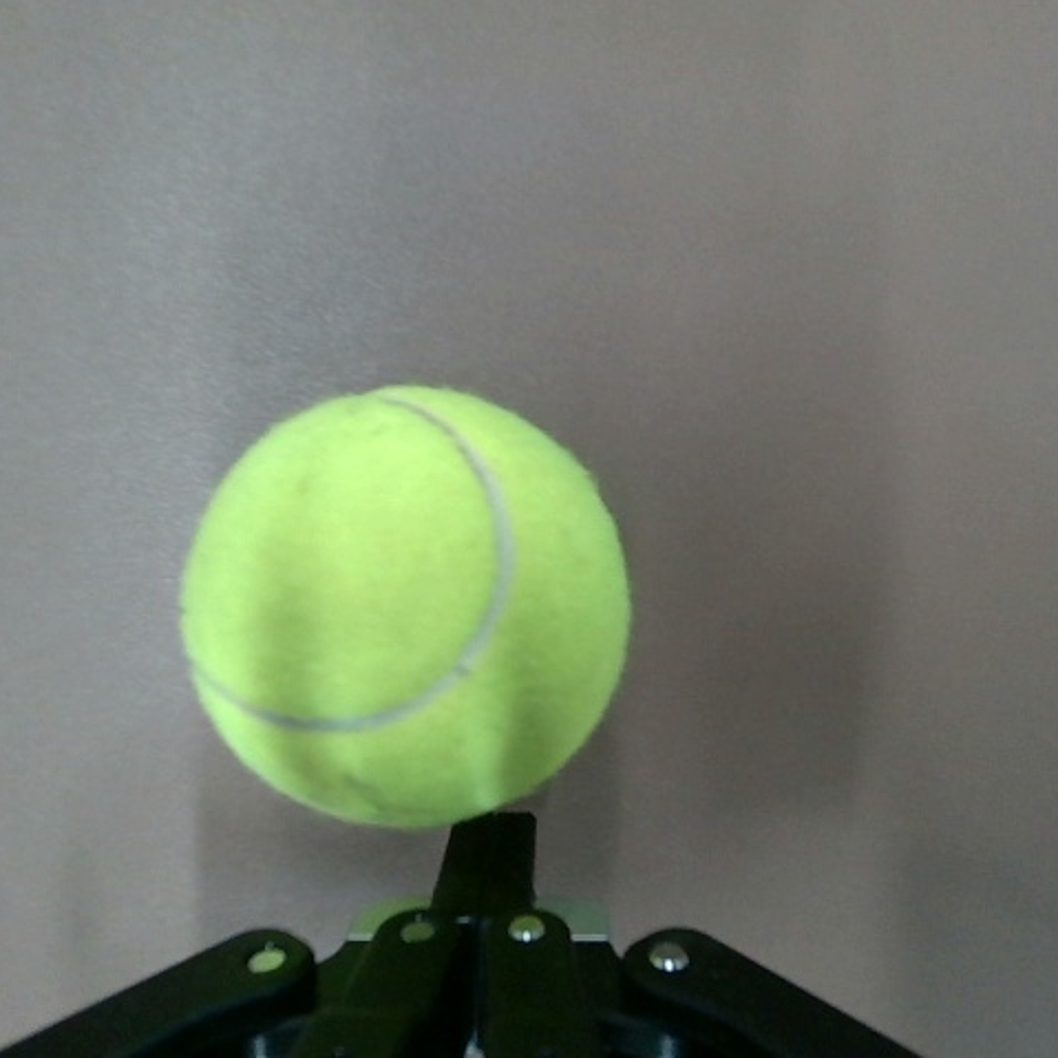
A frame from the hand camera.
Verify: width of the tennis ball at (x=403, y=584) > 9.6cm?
no

